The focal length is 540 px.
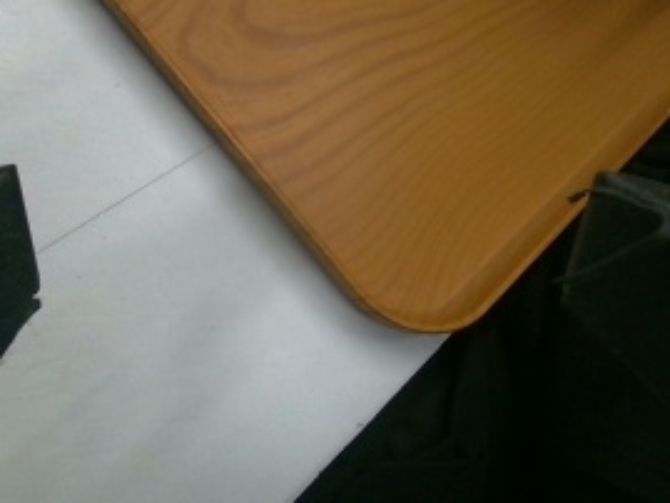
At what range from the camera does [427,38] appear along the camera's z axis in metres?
0.247

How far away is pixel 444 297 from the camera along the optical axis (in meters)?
0.203

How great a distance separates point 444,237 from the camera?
0.212 metres

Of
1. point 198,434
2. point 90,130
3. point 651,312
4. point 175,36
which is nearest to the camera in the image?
point 651,312

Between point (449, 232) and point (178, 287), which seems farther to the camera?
point (449, 232)

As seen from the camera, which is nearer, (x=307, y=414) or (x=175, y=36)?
(x=307, y=414)

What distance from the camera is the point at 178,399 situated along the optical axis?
6.18 inches

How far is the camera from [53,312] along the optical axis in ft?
0.496

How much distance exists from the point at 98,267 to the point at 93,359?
2.9 cm

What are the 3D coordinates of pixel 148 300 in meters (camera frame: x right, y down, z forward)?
(-0.059, 0.015, 0.163)

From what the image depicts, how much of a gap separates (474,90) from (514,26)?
5.3 centimetres

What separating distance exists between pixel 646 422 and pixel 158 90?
8.71 inches

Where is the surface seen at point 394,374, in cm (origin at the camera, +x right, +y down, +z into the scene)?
(1.9, 4.2, 18.8)

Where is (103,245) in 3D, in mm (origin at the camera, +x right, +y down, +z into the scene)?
(-74, -2, 164)

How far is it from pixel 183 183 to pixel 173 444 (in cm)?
8.5

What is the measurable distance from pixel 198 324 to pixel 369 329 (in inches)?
2.35

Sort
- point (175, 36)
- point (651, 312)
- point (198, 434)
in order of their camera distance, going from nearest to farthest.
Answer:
1. point (651, 312)
2. point (198, 434)
3. point (175, 36)

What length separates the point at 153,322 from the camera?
0.530 ft

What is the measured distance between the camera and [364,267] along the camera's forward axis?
194 mm

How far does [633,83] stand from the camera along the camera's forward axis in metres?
0.289

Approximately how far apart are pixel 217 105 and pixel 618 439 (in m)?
0.198

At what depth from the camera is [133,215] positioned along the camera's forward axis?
17.1cm

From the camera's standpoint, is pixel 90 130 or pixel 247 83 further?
pixel 247 83
